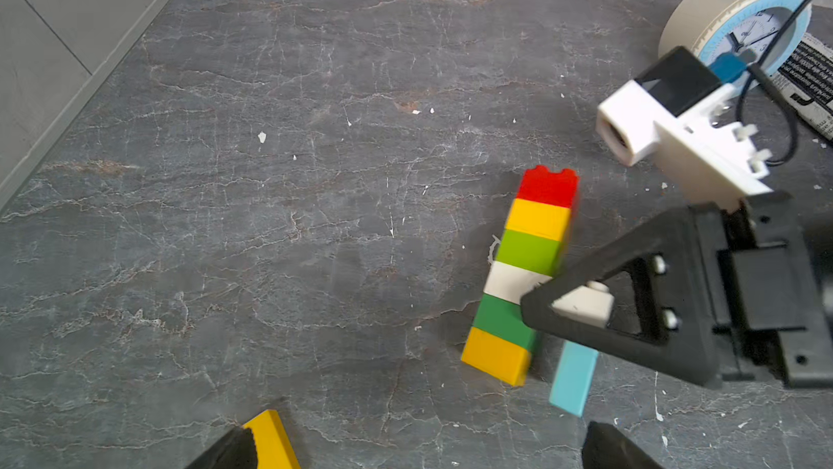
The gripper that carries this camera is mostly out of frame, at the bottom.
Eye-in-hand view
the lego brick at pixel (x=490, y=354) forward offset from the gripper tips along the approach axis: 3.5 in.
L/R of the lego brick at pixel (x=490, y=354) w.r.t. gripper: Right.
TCP lateral offset to the green brick at pixel (x=497, y=317): Right by 1.8 in.
